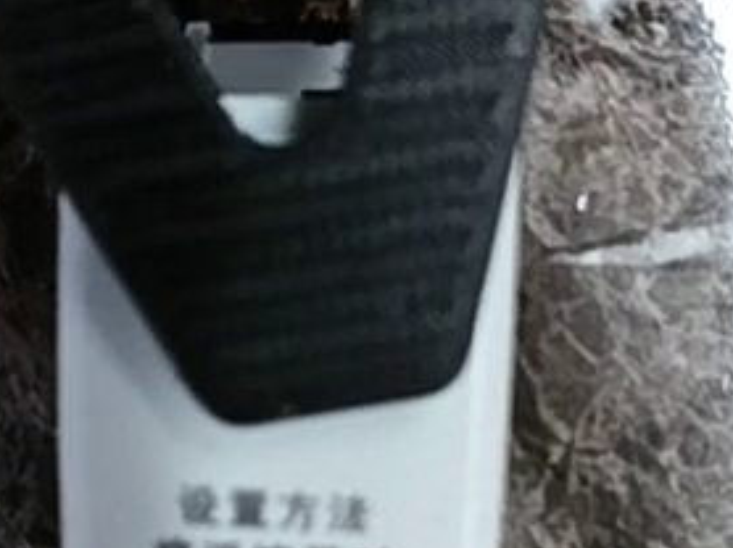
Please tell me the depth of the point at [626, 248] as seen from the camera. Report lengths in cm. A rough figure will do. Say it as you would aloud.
eleven centimetres
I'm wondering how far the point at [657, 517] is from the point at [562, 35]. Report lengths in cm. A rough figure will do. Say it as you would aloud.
six centimetres
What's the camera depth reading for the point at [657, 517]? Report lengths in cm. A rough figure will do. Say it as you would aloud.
ten centimetres
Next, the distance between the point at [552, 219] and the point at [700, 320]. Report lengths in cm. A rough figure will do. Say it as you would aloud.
two centimetres
